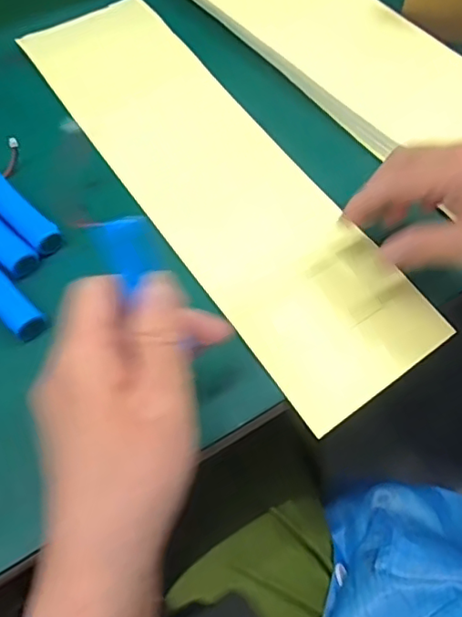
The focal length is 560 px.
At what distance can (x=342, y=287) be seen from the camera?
35.1 cm

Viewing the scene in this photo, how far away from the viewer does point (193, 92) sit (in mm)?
436

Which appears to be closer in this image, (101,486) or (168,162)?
(101,486)

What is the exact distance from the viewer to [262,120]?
1.378 feet

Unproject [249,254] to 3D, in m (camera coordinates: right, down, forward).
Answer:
(0.013, -0.037, 0.371)

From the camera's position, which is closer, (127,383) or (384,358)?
(127,383)

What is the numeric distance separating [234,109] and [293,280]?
0.508 feet

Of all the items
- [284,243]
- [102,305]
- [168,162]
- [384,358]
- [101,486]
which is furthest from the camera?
[168,162]

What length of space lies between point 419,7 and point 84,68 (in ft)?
0.908

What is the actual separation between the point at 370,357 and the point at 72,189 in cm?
22.7

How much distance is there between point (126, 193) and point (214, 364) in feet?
0.461

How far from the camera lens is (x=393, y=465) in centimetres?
100.2

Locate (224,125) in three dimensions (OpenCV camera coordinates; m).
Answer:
(-0.004, -0.139, 0.420)

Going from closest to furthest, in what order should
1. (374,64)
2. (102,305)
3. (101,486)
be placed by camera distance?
(101,486) → (102,305) → (374,64)

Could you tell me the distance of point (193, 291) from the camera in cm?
35.6

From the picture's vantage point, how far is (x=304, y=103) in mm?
425

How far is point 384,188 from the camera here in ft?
0.959

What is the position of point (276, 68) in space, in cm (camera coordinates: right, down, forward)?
(3.7, -19.4, 44.0)

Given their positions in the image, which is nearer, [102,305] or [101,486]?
[101,486]

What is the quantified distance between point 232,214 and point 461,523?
0.408 metres

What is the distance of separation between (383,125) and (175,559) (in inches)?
15.68

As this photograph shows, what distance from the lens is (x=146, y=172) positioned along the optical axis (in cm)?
40.4

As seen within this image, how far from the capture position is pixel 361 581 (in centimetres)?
41.1
